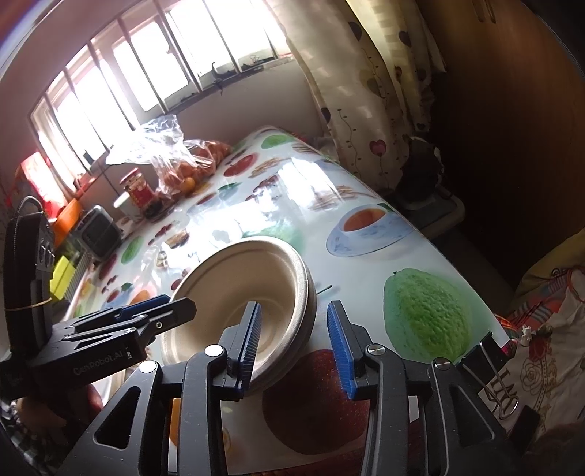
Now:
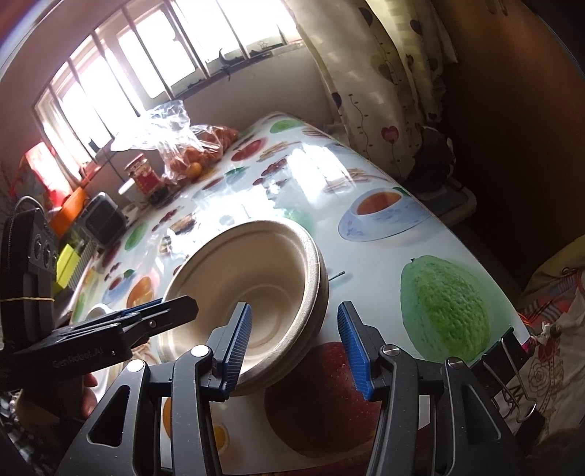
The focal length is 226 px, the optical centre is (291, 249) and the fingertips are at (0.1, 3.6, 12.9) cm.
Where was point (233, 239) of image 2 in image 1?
[228, 257]
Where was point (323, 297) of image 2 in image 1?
[312, 310]
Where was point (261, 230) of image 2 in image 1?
[255, 249]
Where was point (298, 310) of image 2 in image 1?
[290, 321]
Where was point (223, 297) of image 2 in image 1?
[222, 310]
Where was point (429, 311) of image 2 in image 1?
[410, 319]
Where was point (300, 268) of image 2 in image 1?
[291, 284]
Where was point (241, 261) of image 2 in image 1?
[234, 277]
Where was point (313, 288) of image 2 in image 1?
[302, 302]
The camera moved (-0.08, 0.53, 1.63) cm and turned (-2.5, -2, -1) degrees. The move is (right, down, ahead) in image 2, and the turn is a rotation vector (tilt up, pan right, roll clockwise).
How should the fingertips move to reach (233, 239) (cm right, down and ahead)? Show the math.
Same point in image 1: (228, 257)
Lens distortion: small
Corrected for the turn = (228, 257) rotated by (2.5, 2, 1) degrees = (236, 246)
Disparity in y = 246 - 239 = 7 px, too small to triangulate
Depth by eye ≈ 18.1 cm
Right of the camera ≈ -4.8 cm
Down from the camera ≈ -0.8 cm
Offset = (right, down, depth) - fingertips = (-4.8, -0.8, 18.1) - (0.1, 3.6, 12.9) = (-4.9, -4.4, 5.2) cm
Between the fingers? no
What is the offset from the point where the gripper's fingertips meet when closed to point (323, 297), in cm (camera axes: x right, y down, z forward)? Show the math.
Same point in image 1: (312, 310)
Lens distortion: small
Corrected for the turn = (312, 310) rotated by (2.5, 2, 1) degrees = (319, 300)
Disparity in x = 319 - 323 = -4 px, too small to triangulate
Depth by eye ≈ 11.4 cm
Right of the camera = (x - centre x) · depth / focal length = (323 - 291) · 11.4 / 226 = 1.6 cm
Down from the camera = (y - centre y) · depth / focal length = (297 - 249) · 11.4 / 226 = 2.4 cm
Offset = (right, down, depth) - fingertips = (1.6, 2.4, 11.4) - (0.1, 3.6, 12.9) = (1.5, -1.2, -1.5) cm
Between the fingers? maybe
